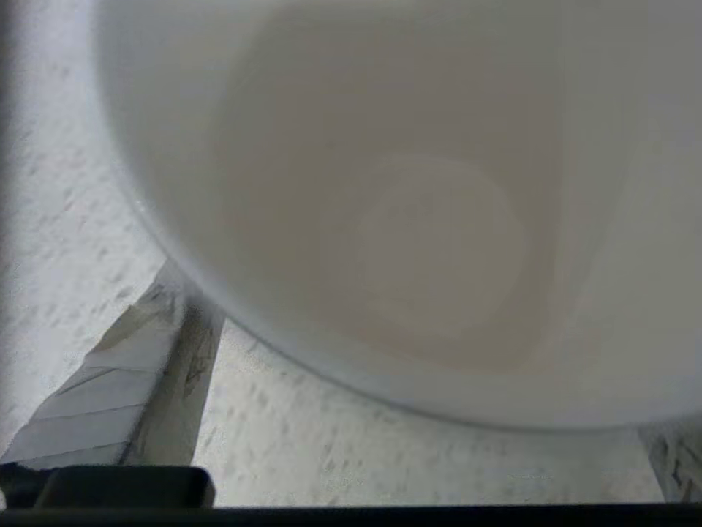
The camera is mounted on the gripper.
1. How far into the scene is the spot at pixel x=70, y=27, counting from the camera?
15.1 centimetres
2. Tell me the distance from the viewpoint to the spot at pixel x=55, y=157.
13.9 centimetres
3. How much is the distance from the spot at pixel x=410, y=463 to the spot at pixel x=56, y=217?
11.7 centimetres
